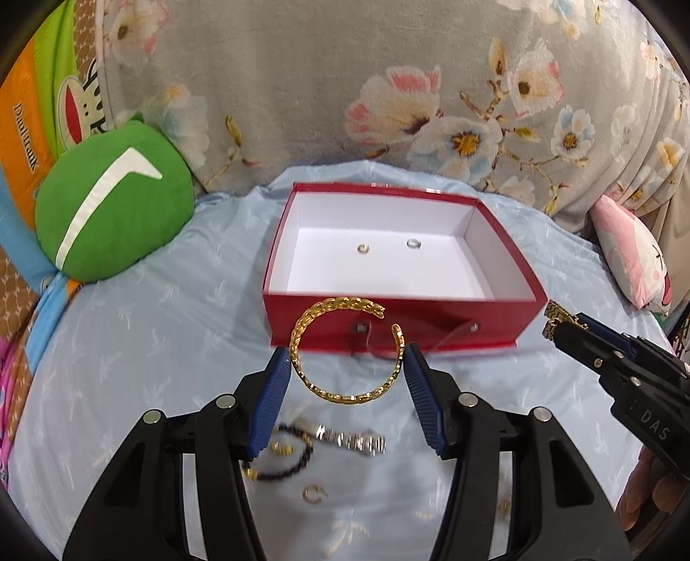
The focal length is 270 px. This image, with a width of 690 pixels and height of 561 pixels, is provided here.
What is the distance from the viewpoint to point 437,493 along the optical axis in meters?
0.18

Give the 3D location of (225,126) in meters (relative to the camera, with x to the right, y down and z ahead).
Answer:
(-0.227, -0.292, 0.407)

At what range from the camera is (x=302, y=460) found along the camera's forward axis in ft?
0.65

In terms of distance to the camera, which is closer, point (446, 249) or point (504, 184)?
point (446, 249)

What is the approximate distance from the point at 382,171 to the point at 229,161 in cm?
31.2

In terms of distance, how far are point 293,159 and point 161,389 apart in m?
0.47

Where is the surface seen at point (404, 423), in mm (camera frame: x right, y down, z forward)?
(60, 143, 232)

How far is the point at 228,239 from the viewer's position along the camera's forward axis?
412 millimetres

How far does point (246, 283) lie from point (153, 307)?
0.15 meters

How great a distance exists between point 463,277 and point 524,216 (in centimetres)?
30.6

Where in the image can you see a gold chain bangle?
(341, 350)

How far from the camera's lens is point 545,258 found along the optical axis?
46.6cm

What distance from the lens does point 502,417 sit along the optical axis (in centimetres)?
6.5

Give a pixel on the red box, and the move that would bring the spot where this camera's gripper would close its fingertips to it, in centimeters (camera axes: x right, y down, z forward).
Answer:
(496, 332), offset (18.8, 3.0, 15.6)

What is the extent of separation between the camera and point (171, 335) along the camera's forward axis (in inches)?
11.17

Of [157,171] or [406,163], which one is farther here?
[406,163]

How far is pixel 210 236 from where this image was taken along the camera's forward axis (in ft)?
1.36

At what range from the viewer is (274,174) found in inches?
20.03

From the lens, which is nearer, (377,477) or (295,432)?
(377,477)

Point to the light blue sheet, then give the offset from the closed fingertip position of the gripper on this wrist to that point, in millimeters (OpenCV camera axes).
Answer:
[151, 328], offset (-261, 31, 156)
